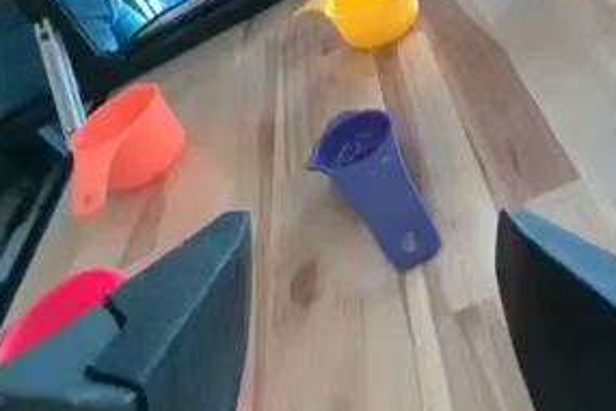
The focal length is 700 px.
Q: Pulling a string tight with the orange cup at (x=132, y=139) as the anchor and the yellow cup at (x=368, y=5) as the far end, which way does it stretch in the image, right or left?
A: right
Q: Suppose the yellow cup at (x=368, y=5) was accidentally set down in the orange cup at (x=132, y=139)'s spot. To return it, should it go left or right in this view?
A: right
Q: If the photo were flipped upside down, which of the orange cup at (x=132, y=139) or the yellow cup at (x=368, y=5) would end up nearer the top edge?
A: the orange cup
